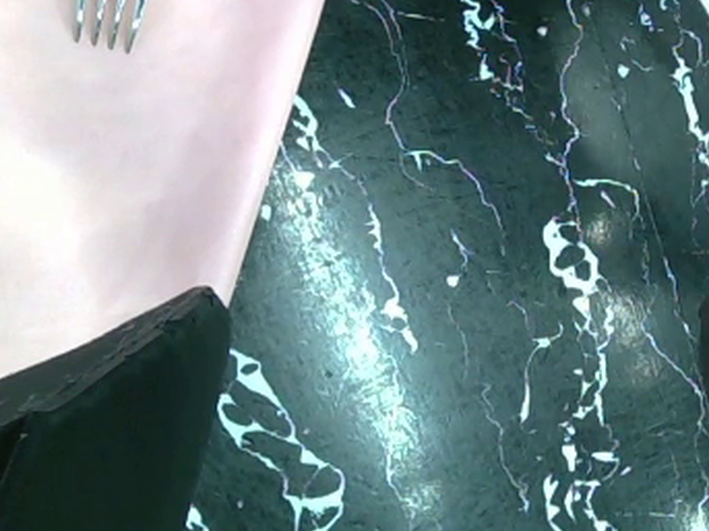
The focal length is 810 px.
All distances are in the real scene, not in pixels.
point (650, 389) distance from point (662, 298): 4.8 centimetres
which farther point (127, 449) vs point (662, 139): point (662, 139)
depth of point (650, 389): 40.8 centimetres
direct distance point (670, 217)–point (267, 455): 22.9 centimetres
